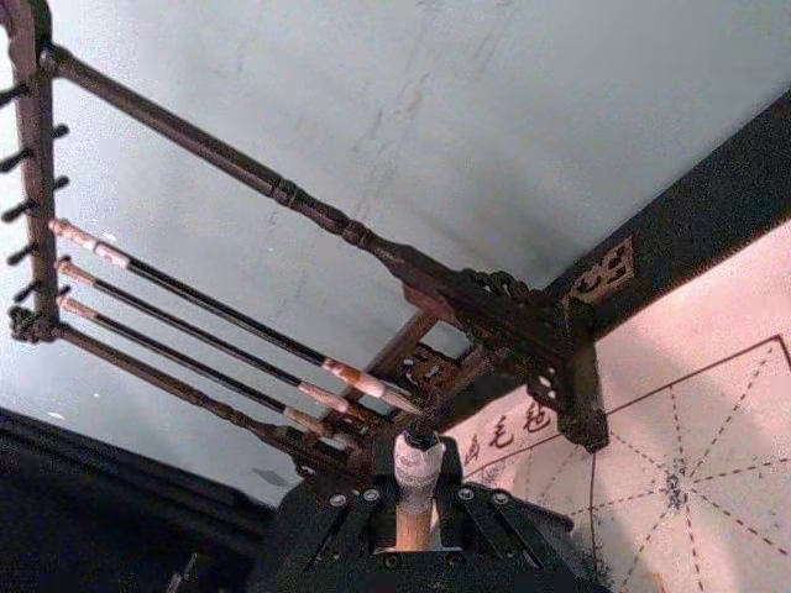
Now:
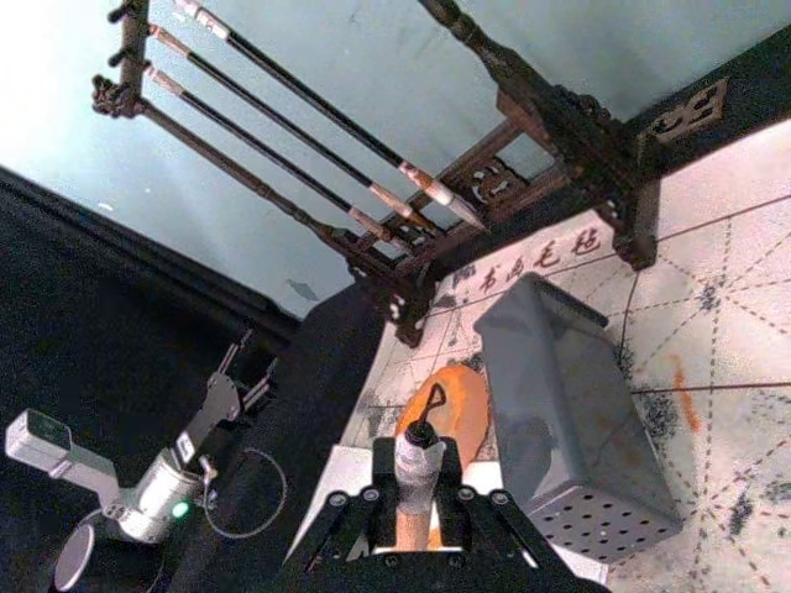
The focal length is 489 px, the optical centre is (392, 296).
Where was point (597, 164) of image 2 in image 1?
[521, 342]
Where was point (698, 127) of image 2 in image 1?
[617, 287]
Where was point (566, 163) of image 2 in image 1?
[486, 349]
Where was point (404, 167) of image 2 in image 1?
[328, 365]
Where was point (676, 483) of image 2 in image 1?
out of view
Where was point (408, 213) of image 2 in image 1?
[344, 407]
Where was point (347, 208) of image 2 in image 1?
[281, 408]
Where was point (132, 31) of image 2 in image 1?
[39, 267]
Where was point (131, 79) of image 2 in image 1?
[46, 308]
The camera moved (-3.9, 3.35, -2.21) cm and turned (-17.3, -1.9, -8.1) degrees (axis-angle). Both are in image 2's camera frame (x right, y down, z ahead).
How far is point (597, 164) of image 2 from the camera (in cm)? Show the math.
In image 1: (521, 342)
Lens distortion: small
Without the rotation = (521, 342) rotated by (17.3, 1.9, 8.1) degrees = (543, 213)
Shift in x = 543 - 597 = -54 px
Pixels from centre = 543 - 392 = 151 px
Depth = (focal length * move right - pixels from centre * move ahead) / shift = (489 * (-3.9) - 151 * (-2.21)) / (-54) = (-1907.1 - (-333.71)) / (-54) = -1573.39 / (-54) = 29.1 cm
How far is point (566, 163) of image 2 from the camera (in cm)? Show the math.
In image 1: (486, 349)
Lens distortion: small
Without the rotation = (486, 349) rotated by (17.3, 1.9, 8.1) degrees = (506, 215)
Shift in x = 506 - 566 = -60 px
Pixels from centre = 506 - 392 = 114 px
Depth = (focal length * move right - pixels from centre * move ahead) / shift = (489 * (-3.9) - 114 * (-2.21)) / (-60) = (-1907.1 - (-251.94)) / (-60) = -1655.16 / (-60) = 27.6 cm
